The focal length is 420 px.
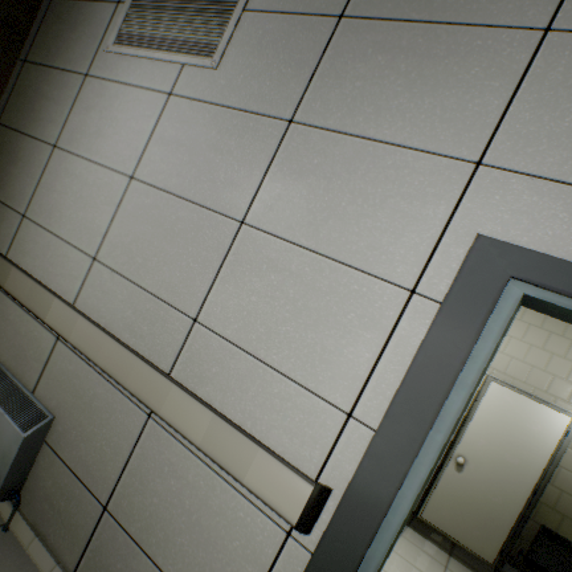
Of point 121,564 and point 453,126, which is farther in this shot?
point 121,564

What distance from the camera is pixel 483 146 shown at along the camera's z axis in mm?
1533

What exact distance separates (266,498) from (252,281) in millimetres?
861

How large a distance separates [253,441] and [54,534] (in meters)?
1.26

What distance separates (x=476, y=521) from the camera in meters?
4.42

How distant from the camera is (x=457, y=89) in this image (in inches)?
64.1

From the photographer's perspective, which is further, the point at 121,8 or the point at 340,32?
the point at 121,8

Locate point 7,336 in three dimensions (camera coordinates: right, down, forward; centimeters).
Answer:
(-171, 32, 249)

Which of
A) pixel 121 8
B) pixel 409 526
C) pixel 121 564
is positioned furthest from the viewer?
pixel 409 526

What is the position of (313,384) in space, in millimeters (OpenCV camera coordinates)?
(99, 378, 1580)

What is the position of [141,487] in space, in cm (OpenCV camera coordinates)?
(-65, 91, 180)

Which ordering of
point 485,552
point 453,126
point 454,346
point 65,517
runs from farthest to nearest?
point 485,552 → point 65,517 → point 453,126 → point 454,346

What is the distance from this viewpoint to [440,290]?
57.9 inches

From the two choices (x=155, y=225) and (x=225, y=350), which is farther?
(x=155, y=225)

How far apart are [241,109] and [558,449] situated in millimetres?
4458

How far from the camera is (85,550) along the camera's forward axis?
6.08 ft

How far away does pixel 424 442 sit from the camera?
1.37m

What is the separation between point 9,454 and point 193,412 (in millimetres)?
1119

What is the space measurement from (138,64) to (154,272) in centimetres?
130

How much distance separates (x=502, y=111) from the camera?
5.04ft

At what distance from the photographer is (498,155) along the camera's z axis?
1504mm

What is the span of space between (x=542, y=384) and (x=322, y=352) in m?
5.12

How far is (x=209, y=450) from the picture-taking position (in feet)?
5.41
